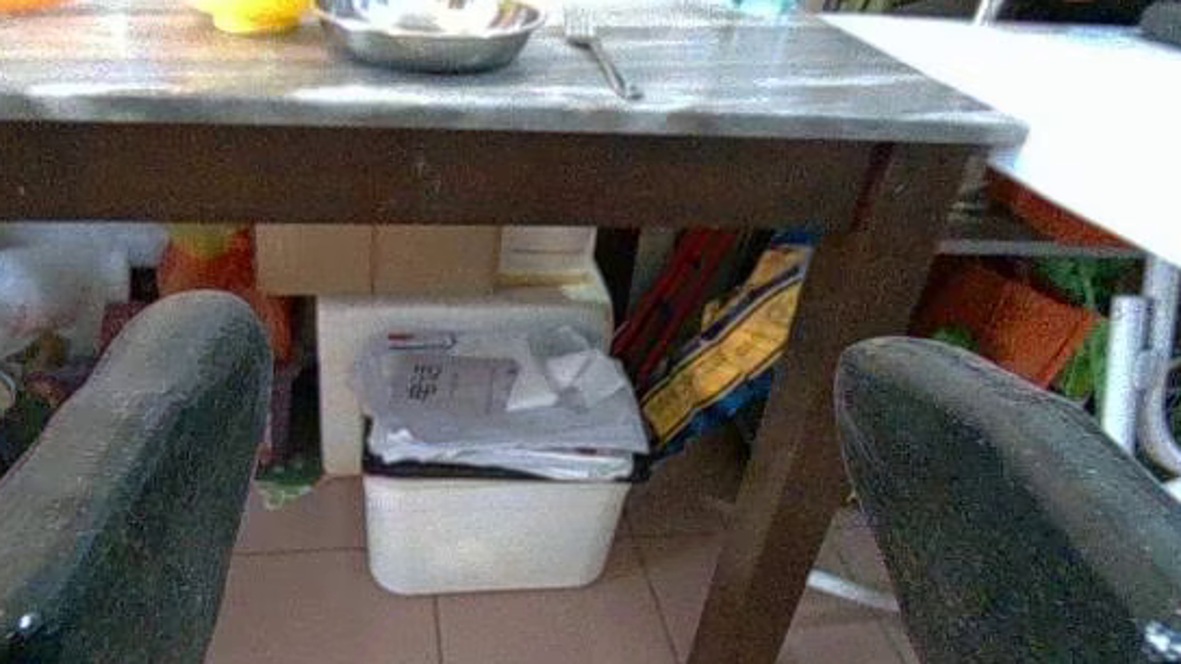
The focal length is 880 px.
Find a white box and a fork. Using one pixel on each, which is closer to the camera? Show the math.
White box: pixel (441, 537), depth: about 103.2 cm
Fork: pixel (582, 33), depth: about 65.7 cm
Depths: 65.7 < 103.2
Closer: fork
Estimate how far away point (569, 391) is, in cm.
101.2
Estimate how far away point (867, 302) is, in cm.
65.9
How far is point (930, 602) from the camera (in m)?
0.085
